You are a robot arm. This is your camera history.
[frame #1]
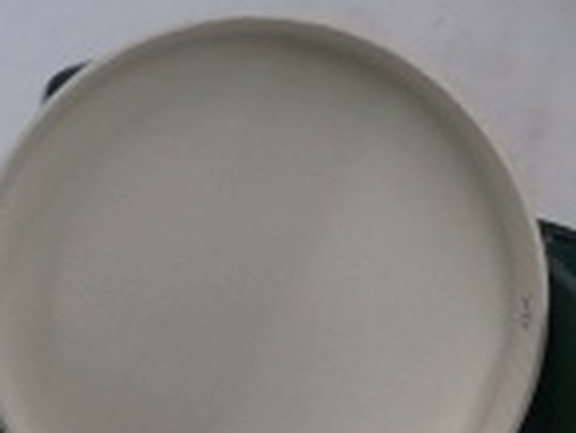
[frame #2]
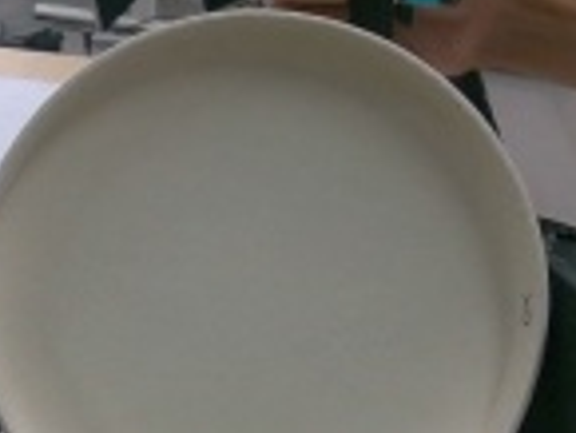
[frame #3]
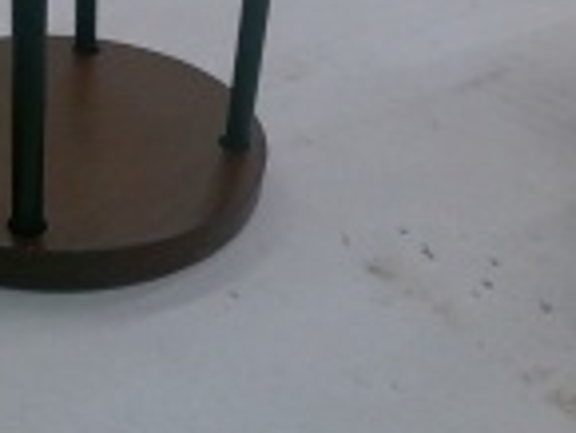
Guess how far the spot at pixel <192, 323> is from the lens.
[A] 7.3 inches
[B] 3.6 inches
A
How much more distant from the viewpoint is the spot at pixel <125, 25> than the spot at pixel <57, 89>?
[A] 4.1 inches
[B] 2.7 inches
B
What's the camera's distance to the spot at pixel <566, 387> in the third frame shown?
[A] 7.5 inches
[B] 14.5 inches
A
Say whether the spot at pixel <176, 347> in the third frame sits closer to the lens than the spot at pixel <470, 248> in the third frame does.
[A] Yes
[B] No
A
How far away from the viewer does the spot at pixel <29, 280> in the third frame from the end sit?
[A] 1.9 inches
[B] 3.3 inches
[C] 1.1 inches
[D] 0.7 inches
B
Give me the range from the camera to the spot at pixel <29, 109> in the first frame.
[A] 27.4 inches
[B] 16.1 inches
B
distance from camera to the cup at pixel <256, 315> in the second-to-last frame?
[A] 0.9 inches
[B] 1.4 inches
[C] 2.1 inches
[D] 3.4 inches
D
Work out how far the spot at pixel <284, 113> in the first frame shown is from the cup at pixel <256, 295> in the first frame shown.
0.7 inches
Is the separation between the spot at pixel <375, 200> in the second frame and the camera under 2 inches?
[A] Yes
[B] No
B
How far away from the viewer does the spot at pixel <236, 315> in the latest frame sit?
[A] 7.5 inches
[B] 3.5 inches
A
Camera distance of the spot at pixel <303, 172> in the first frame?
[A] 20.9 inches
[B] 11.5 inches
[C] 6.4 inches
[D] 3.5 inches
D
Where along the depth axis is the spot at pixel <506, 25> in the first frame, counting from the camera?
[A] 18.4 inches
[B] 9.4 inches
A
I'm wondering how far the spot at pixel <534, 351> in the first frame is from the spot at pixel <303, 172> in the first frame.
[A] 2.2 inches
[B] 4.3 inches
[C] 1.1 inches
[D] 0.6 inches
C
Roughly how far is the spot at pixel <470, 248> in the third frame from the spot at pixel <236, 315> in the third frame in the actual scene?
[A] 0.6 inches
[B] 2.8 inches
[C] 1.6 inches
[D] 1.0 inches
B
